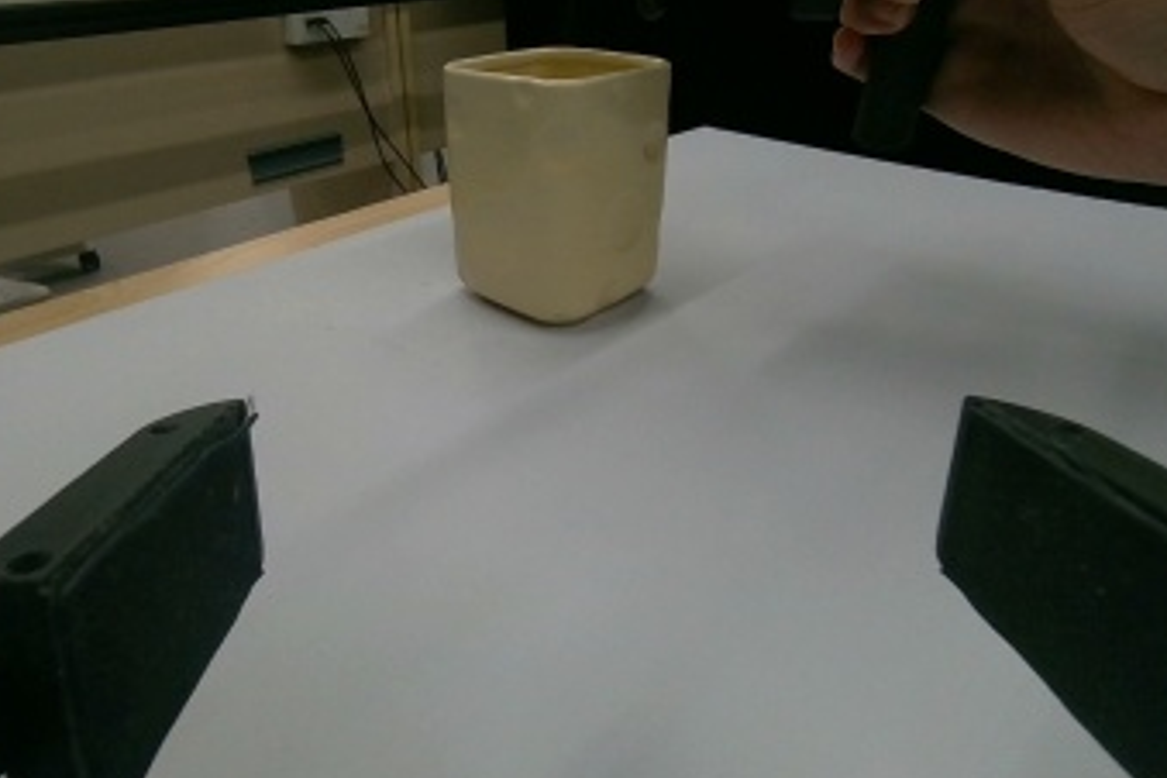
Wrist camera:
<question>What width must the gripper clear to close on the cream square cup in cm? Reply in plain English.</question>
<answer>Approximately 9.8 cm.</answer>
